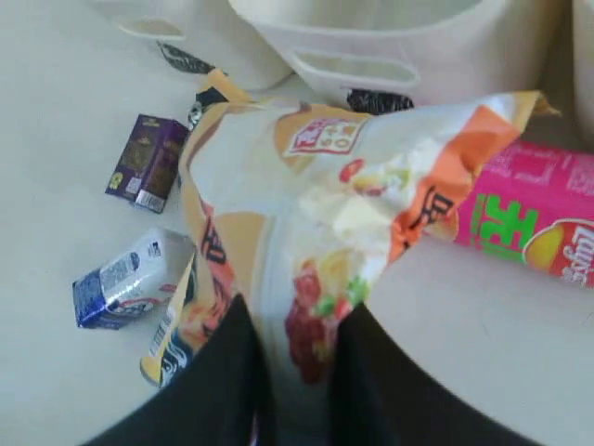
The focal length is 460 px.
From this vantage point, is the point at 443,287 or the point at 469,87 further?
the point at 443,287

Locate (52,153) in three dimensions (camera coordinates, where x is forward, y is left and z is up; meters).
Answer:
(0.573, 0.301, 0.063)

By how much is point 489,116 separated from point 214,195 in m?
0.066

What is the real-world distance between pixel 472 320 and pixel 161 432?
0.271 metres

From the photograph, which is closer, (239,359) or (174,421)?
(174,421)

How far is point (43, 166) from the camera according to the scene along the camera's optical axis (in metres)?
0.575

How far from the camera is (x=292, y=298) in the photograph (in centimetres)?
9.1

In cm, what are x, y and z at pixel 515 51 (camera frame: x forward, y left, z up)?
(25.2, -12.0, 8.3)

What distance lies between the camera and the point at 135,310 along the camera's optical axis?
1.326 feet

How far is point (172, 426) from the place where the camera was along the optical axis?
0.206ft

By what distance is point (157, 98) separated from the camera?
50.8 cm

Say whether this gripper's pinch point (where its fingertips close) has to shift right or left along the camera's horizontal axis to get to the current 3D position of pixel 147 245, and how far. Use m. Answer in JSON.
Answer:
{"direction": "left", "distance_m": 0.124}

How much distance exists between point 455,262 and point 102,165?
39.6cm

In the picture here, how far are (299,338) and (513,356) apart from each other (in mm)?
236

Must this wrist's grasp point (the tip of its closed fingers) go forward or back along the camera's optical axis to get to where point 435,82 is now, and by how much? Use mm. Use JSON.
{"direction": "forward", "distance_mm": 126}

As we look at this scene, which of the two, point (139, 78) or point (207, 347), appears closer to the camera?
point (207, 347)

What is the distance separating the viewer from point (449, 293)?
1.000 ft

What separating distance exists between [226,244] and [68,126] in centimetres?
55.0

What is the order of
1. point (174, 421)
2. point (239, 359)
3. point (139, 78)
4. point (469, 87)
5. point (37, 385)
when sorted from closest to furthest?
point (174, 421)
point (239, 359)
point (469, 87)
point (37, 385)
point (139, 78)

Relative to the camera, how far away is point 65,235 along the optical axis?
1.692 ft

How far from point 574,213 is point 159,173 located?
353mm

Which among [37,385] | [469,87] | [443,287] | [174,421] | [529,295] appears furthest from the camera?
[37,385]

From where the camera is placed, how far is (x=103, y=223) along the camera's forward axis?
19.35 inches

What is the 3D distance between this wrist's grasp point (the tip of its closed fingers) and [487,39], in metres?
0.173

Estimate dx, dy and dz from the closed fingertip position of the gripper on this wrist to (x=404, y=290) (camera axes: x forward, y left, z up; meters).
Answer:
(0.199, -0.076, -0.028)

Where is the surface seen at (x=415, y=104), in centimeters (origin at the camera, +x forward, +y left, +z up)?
(28.2, -7.4, 6.1)

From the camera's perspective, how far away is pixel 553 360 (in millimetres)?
268
